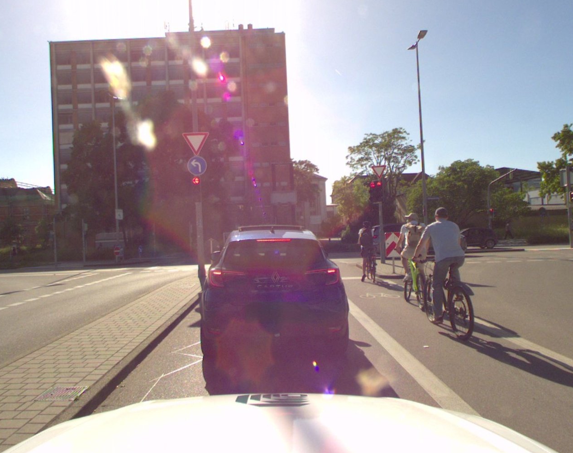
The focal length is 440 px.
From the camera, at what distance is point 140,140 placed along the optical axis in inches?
1949

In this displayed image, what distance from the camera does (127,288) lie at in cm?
1242

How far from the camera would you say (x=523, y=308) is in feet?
27.2

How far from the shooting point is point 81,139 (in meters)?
50.0

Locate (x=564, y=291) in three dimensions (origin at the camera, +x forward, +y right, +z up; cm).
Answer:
(1018, 619, -144)

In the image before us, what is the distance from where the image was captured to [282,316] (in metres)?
4.87

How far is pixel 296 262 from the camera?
16.8 feet

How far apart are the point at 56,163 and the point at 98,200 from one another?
30198 millimetres

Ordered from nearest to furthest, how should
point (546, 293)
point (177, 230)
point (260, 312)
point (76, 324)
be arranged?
point (260, 312), point (76, 324), point (546, 293), point (177, 230)

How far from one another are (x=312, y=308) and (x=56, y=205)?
274ft

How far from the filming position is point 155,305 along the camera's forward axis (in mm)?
8306

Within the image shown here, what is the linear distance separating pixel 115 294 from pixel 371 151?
67102mm

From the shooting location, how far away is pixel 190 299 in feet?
29.5

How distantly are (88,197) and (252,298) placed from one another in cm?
4699

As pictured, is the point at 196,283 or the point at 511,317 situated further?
the point at 196,283

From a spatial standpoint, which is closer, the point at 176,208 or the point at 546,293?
the point at 546,293

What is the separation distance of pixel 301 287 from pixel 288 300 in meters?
0.20

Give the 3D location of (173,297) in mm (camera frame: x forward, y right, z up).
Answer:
(9389, -2492, -1511)

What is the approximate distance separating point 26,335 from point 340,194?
7427cm

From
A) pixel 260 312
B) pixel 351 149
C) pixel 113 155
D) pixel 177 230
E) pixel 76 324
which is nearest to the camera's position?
pixel 260 312

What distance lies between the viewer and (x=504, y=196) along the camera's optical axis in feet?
153

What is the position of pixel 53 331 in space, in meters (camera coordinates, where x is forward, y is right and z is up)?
(6.86, -3.77, -1.66)
